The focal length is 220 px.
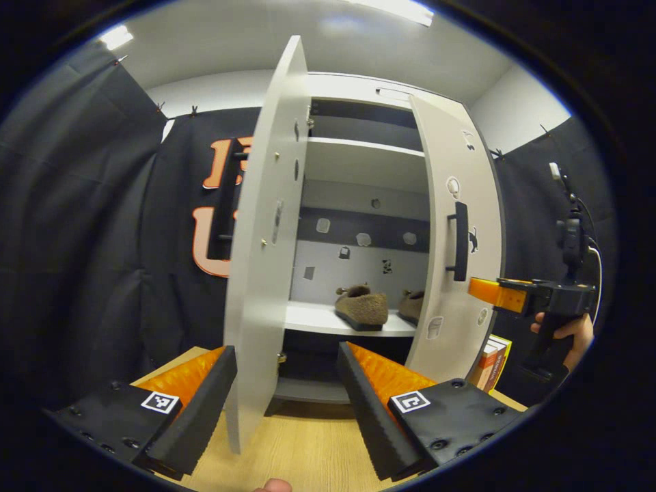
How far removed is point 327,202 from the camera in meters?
0.722

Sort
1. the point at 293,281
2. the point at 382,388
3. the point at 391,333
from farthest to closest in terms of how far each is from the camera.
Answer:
the point at 293,281, the point at 391,333, the point at 382,388

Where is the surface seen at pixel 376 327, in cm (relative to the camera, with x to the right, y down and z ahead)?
(10.7, 19.1, 42.3)

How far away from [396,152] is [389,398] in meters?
0.577

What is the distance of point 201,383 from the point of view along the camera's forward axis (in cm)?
7.8

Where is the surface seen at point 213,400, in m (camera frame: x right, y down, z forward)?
(-0.054, 0.093, 0.075)

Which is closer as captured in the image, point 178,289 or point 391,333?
point 391,333

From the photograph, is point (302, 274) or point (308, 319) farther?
point (302, 274)

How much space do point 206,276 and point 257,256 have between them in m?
0.781

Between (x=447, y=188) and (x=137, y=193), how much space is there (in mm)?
1140

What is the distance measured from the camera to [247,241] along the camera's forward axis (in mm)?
167

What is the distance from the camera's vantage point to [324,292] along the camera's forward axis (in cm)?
70.3

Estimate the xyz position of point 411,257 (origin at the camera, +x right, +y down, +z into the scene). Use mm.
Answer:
(288, 42, 716)

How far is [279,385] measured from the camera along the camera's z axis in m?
0.485

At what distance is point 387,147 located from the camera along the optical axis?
504 millimetres

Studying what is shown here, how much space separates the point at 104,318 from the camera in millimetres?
487

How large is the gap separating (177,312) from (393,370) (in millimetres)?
1037

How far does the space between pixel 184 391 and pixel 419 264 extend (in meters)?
0.752

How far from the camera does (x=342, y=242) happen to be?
0.717 metres

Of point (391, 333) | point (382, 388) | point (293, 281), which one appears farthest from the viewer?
point (293, 281)

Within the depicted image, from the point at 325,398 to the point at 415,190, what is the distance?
0.790 metres

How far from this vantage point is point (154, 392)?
5.2cm

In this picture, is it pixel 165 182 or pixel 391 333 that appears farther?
pixel 165 182
